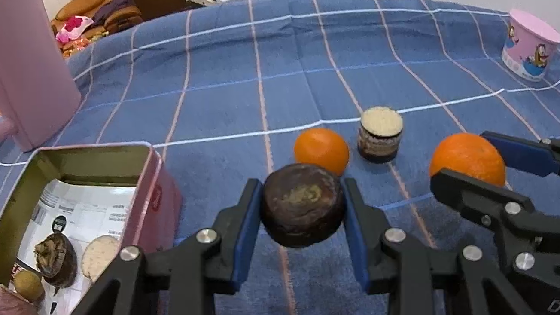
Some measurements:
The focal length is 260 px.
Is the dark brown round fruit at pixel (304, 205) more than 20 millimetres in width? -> Yes.
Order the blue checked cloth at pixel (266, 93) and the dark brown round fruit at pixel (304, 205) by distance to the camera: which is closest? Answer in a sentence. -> Measured from the camera, the closer of the blue checked cloth at pixel (266, 93) and the dark brown round fruit at pixel (304, 205) is the dark brown round fruit.
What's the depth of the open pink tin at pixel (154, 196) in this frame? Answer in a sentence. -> The camera sees the open pink tin at pixel (154, 196) at a depth of 13.2 centimetres.
